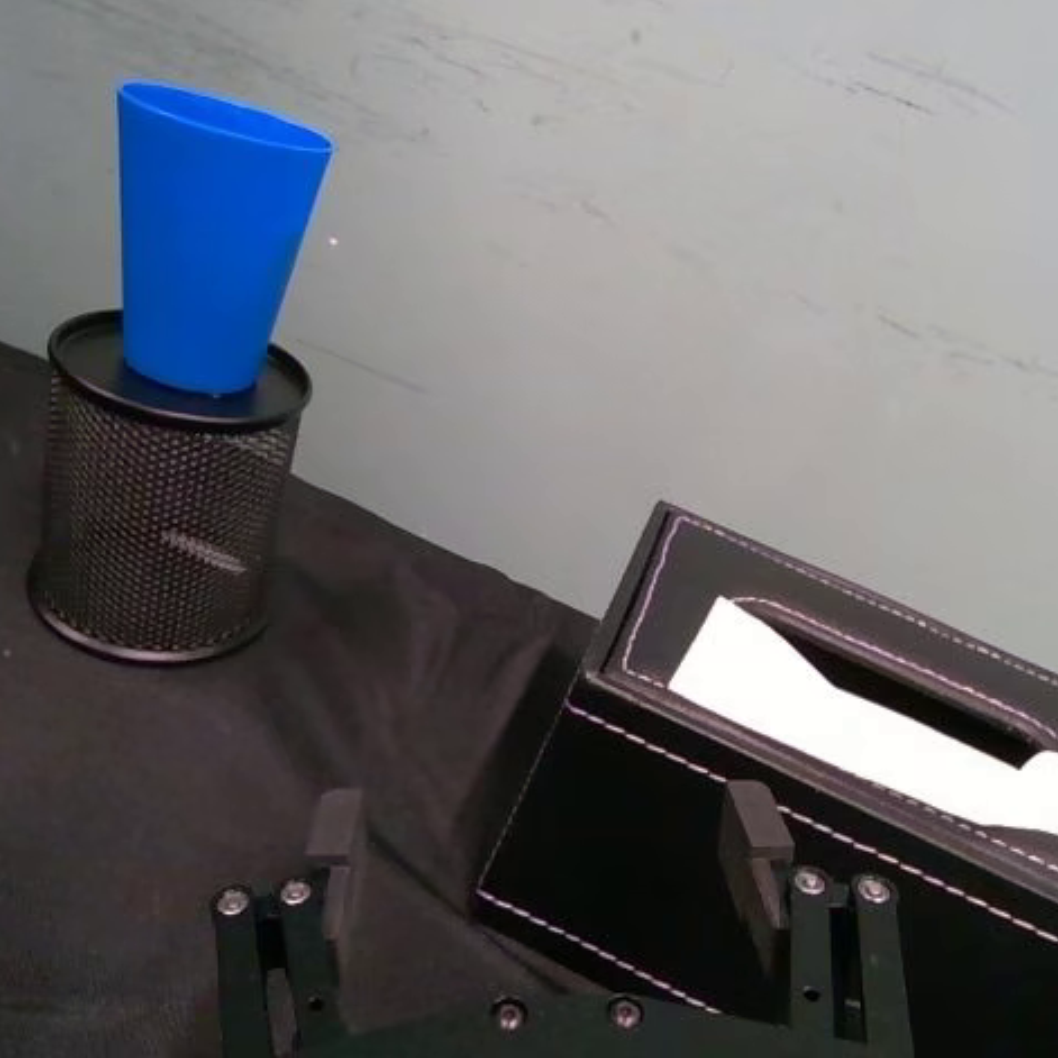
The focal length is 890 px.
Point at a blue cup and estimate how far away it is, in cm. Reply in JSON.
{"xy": [221, 176], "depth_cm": 24.4}
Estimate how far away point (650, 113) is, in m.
0.607
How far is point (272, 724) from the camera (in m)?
0.303
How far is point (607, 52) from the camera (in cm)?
60.1
